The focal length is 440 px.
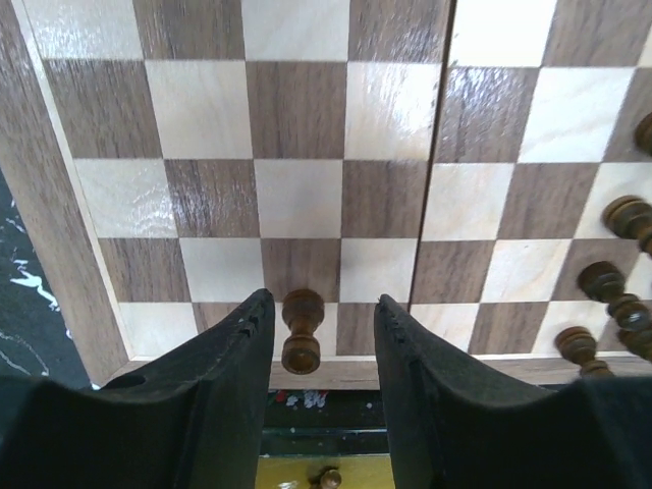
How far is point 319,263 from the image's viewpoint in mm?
168

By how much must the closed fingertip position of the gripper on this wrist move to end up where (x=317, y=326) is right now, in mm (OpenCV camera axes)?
(-2, 14, 27)

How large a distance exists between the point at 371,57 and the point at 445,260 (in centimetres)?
7.9

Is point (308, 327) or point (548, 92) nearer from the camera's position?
point (548, 92)

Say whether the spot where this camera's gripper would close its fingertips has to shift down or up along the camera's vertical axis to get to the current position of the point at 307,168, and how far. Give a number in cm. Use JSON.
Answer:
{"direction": "up", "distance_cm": 4.4}

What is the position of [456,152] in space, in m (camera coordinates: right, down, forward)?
(0.043, -0.030, 0.145)

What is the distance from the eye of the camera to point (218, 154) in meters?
0.144

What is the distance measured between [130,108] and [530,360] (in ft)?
0.629

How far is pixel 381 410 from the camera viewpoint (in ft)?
0.667

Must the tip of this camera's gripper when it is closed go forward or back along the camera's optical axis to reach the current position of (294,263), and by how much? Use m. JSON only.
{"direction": "forward", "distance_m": 0.019}

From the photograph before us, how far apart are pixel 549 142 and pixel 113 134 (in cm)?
14.1

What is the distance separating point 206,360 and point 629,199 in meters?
0.154

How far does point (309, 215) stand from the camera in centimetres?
15.7

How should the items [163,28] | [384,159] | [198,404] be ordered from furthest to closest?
[384,159] → [163,28] → [198,404]

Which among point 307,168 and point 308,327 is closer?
point 307,168

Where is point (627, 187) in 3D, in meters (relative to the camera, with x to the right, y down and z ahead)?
(0.106, -0.020, 0.153)

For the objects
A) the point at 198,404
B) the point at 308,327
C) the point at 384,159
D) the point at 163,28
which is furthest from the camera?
the point at 308,327

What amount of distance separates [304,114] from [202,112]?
0.103 feet

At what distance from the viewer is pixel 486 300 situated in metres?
0.180

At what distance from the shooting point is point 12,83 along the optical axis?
0.131 metres

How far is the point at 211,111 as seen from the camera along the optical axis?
0.448ft

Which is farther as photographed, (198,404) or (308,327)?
(308,327)

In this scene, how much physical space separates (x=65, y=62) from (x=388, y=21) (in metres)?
0.094

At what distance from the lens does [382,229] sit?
0.160 metres

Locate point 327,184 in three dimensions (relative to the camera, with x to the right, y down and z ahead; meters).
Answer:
(0.001, -0.020, 0.150)

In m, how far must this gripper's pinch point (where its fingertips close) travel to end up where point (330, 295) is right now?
0.027

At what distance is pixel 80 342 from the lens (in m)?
0.189
